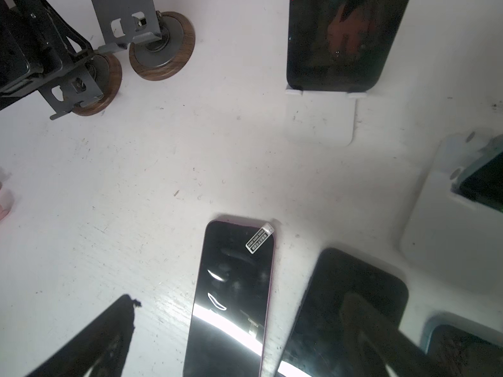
### When the propped phone at (333, 44) is pulled away from the flat phone at (234, 260), which side of the propped phone at (333, 44) goes first, right or left?
Right

### If the propped phone at (333, 44) is going to bump into the flat phone at (234, 260) by moving sideways, it has to move which way in the picture, right or left?
Left

